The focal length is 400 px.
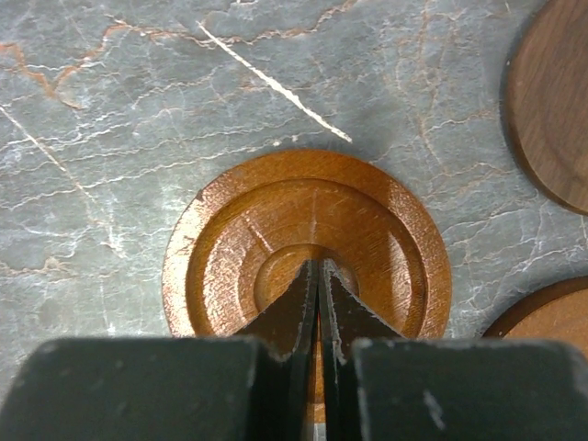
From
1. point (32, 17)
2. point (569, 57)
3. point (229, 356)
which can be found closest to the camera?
point (229, 356)

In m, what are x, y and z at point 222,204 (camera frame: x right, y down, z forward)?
(-0.025, -0.006, 0.145)

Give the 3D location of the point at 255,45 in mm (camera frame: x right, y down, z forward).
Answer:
(-13, -63, 144)

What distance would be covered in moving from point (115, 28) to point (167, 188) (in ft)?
0.20

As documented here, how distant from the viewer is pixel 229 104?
0.489 ft

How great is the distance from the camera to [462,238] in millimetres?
150

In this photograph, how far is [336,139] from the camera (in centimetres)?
14.8

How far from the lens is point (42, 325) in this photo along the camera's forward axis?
0.17 meters

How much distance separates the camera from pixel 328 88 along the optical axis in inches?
5.68

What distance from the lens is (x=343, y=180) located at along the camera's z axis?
0.14 metres

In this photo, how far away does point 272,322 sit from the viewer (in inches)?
3.47

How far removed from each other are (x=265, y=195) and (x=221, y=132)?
0.097ft

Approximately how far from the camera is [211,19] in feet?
0.47

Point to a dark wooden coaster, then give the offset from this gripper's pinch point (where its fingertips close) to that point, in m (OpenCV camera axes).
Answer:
[307, 241], offset (-0.005, -0.010, -0.001)

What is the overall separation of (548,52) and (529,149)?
0.108ft

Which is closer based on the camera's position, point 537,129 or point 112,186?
point 537,129

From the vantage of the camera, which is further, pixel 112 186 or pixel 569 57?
pixel 112 186

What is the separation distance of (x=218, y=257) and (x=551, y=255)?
13.0 cm
